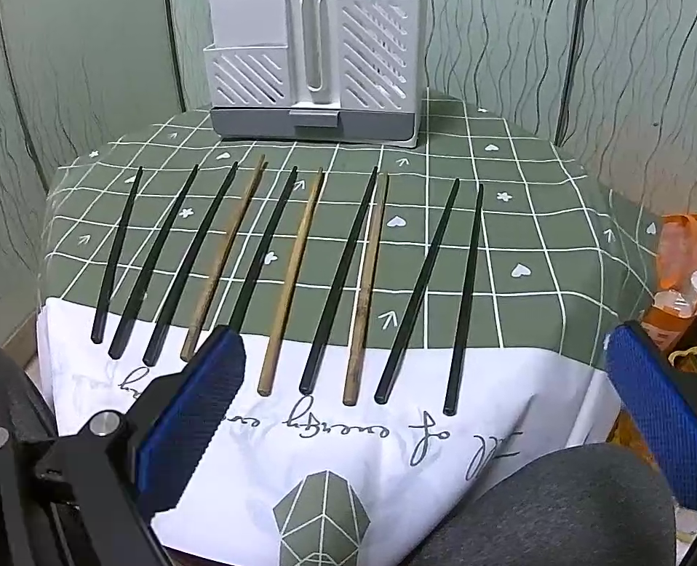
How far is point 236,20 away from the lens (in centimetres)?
41.4

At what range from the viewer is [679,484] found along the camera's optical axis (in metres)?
0.064

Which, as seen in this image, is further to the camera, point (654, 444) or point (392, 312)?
point (392, 312)

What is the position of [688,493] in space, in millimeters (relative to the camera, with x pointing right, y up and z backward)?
(61, -44, -60)

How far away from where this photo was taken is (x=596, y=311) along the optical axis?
30.5 cm

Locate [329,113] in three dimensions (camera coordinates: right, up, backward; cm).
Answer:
(-2.2, 17.4, -44.0)

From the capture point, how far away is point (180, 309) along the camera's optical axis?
0.314 metres

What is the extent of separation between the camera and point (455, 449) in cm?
23.2

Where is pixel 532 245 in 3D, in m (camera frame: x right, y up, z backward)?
(0.149, 0.028, -0.342)

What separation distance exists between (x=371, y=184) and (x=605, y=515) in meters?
0.328

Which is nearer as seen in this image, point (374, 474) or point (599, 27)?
point (374, 474)

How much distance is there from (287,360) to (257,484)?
8.7 cm

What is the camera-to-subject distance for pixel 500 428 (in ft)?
0.799

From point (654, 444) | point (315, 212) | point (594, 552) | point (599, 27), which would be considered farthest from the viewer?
point (599, 27)

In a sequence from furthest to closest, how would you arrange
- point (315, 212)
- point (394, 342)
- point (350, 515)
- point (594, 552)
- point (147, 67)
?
point (147, 67), point (315, 212), point (394, 342), point (350, 515), point (594, 552)

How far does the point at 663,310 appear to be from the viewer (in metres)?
0.499

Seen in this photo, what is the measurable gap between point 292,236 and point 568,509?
278 millimetres

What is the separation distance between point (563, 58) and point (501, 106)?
147mm

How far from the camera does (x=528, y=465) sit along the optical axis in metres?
0.221

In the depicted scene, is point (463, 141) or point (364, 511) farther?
point (463, 141)

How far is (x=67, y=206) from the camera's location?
0.407 metres

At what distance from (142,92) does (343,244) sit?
0.848 m

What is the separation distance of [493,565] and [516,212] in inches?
11.57
